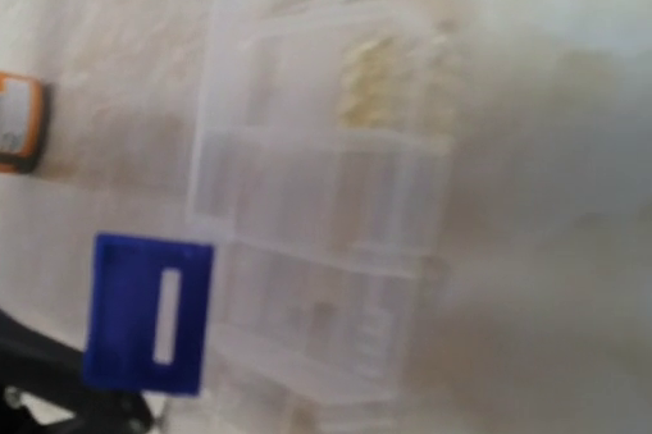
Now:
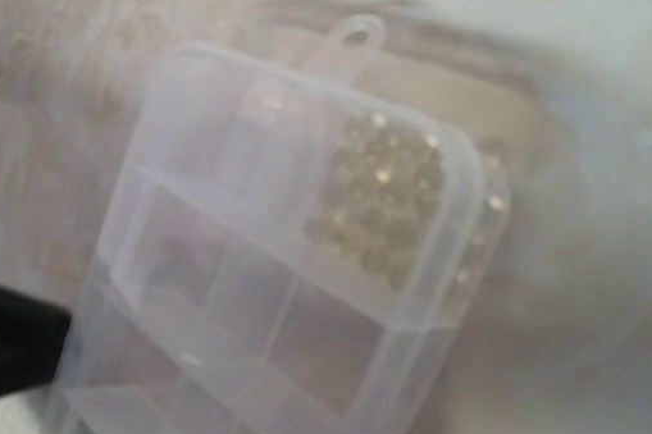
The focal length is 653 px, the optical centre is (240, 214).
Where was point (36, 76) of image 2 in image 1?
[115, 130]
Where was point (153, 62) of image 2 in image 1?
[201, 80]
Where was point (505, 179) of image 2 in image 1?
[443, 48]
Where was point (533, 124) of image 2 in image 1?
[452, 7]
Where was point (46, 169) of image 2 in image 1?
[132, 194]
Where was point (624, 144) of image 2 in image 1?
out of view
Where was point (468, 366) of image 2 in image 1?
[448, 182]
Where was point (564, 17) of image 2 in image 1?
out of view
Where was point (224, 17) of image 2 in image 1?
[247, 28]
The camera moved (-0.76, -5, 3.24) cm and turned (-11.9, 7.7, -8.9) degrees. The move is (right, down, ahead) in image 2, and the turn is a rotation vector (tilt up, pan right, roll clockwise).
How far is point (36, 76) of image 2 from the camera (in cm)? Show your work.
In image 1: (115, 130)
Lens distortion: too large to triangulate
Depth by eye ≈ 20.1 cm
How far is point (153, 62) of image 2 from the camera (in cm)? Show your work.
In image 1: (201, 80)
Lens distortion: small
Without the rotation = (201, 80) rotated by (11.9, -7.7, 8.9) degrees = (140, -85)
Disparity in y = -85 − 62 = -147 px
Pixels from centre = -85 − 214 = -299 px
Depth = (focal length × move down − pixels from centre × move ahead) / disparity = (653 × (-5) − (-299) × 3.24) / (-147) = (-3265 − (-968.76)) / (-147) = -2296.24 / (-147) = 15.6 cm
